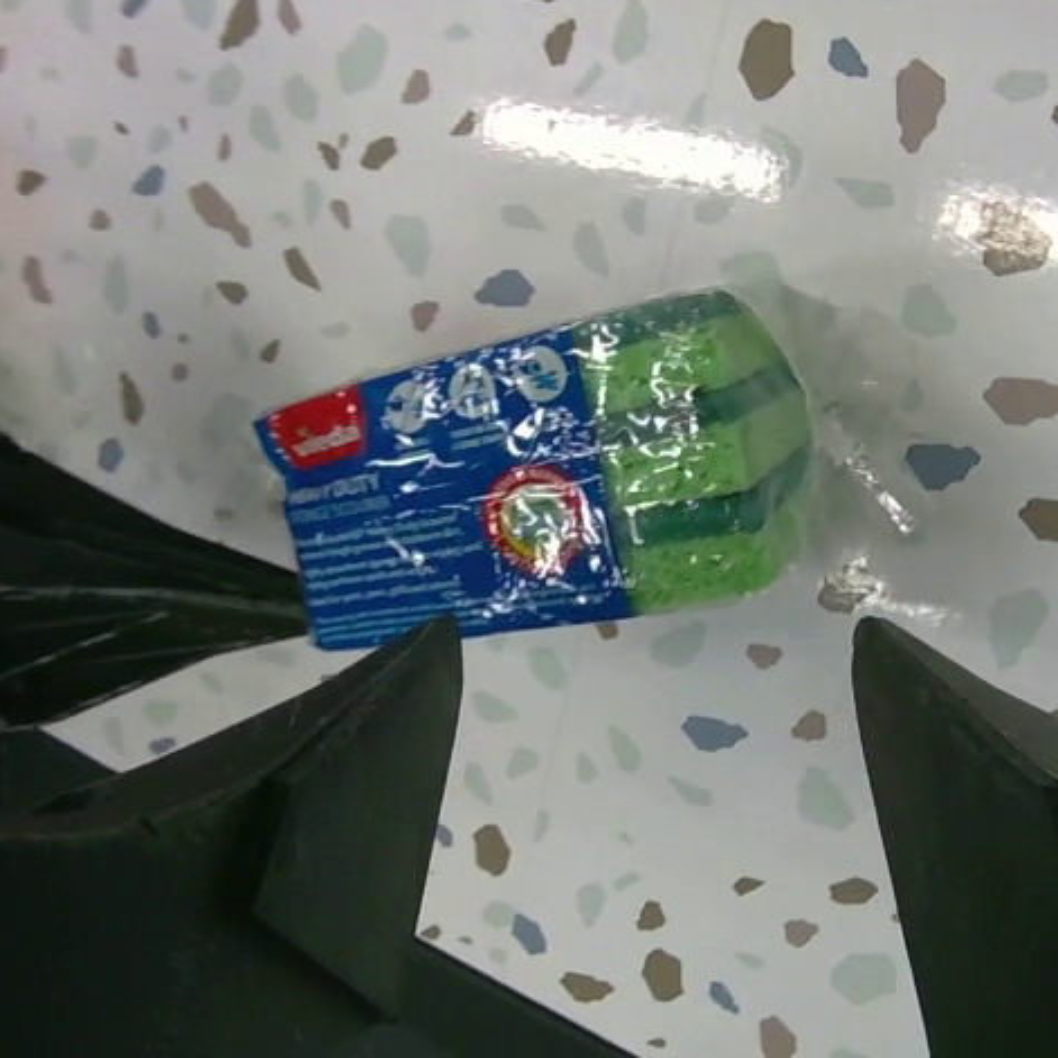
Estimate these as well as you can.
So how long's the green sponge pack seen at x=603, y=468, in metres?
I'd say 0.128 m.

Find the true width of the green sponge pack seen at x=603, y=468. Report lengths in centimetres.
Around 6.1 cm across.

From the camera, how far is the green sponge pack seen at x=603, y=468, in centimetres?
Approximately 18.2 cm.

